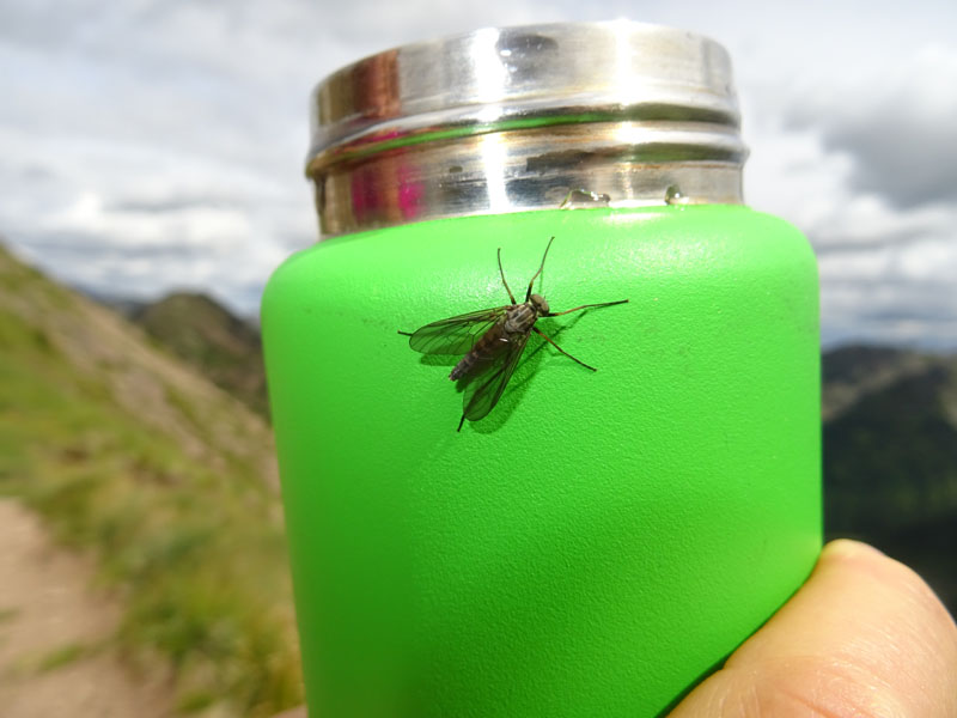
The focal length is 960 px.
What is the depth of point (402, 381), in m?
0.118
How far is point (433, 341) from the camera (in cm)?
11.6
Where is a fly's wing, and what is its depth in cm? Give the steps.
Location: (455, 332)
Edge pixels: (412, 347), (507, 308)
Apparent span = √((507 - 412)² + (347 - 308)²) = 103 px
True span ≈ 1.2 cm
Distance from the camera = focal length · true span / apparent span = 960 · 1.2 / 103 = 11.2 cm
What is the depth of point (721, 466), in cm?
12.1
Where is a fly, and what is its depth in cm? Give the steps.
Location: (491, 342)
Edge pixels: (450, 373), (627, 299)
Apparent span = √((627 - 450)² + (373 - 299)²) = 192 px
True span ≈ 2.3 cm
Distance from the camera = focal length · true span / apparent span = 960 · 2.3 / 192 = 11.5 cm
